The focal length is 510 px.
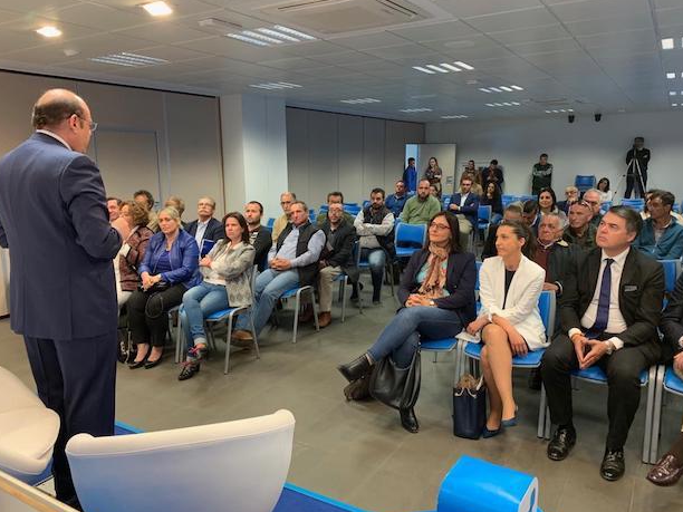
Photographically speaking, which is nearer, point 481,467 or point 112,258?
point 481,467

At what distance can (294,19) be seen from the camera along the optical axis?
156 inches

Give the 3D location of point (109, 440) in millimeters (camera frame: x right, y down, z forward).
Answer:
(-566, 450, 1236)

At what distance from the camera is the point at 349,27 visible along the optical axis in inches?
166

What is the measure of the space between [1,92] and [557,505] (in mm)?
6433

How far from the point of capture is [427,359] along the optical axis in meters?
4.29

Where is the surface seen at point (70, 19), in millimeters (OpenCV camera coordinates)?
(-2062, -1802, 3869)

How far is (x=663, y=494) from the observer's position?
2.44 m

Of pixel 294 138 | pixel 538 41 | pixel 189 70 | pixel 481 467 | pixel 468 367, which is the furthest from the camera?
pixel 294 138

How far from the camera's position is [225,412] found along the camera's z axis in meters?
3.33

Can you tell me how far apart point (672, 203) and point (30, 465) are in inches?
192

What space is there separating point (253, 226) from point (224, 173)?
3686mm

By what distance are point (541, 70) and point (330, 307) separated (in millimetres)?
4131

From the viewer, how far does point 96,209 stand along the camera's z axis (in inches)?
72.4

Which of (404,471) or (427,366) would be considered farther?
(427,366)

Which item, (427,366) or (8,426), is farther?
(427,366)

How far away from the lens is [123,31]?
167 inches

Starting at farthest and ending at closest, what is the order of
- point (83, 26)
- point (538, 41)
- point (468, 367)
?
point (538, 41) → point (83, 26) → point (468, 367)

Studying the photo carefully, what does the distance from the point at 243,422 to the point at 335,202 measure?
14.2 feet

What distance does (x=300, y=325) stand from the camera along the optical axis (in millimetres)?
5133

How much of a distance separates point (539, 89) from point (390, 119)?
576 cm

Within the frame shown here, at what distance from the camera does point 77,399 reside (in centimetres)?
198

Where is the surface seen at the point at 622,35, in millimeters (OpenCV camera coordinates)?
(2515, -1980, 4596)
